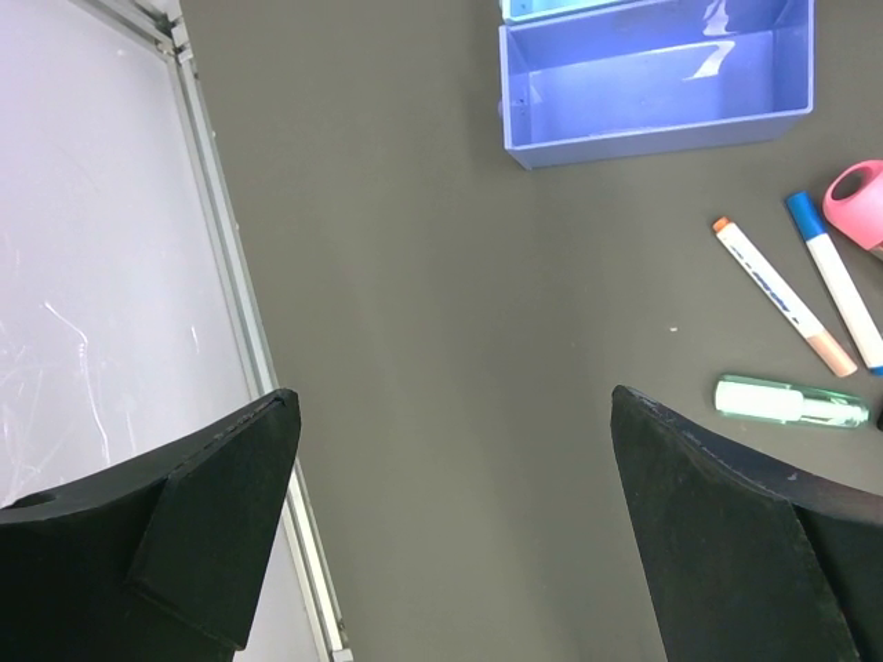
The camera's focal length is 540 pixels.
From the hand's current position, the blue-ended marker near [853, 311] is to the right.
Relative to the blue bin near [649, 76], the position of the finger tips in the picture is lower.
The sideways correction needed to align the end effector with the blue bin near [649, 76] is 135 mm to the right.
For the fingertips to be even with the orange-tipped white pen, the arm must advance 171 mm.
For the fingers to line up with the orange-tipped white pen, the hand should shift 199 mm to the right.
